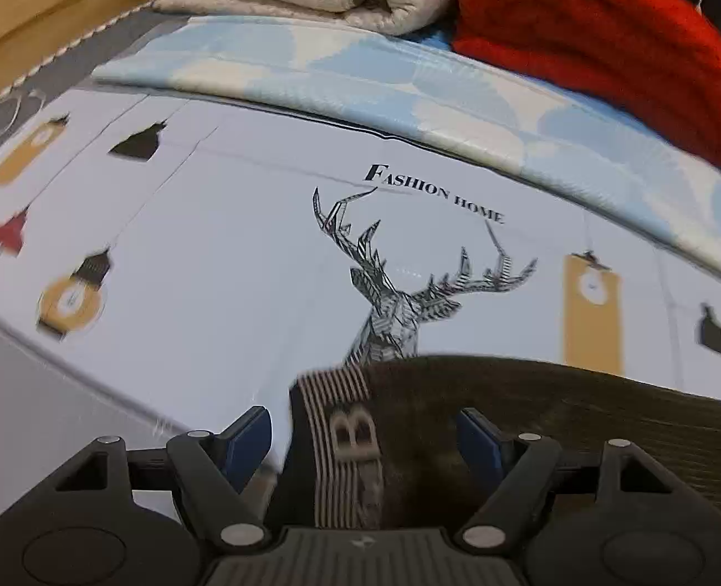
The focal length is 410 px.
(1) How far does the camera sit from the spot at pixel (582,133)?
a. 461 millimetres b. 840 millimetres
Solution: a.
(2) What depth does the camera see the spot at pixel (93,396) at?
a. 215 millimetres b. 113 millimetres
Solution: a.
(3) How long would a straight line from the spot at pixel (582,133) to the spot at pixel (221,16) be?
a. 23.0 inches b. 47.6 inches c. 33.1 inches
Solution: a.
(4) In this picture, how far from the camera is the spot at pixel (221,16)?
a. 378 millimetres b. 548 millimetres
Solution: b.
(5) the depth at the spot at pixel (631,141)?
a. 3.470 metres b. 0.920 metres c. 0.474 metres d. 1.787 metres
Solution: c.
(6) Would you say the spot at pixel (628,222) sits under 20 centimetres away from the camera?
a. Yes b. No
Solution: b.
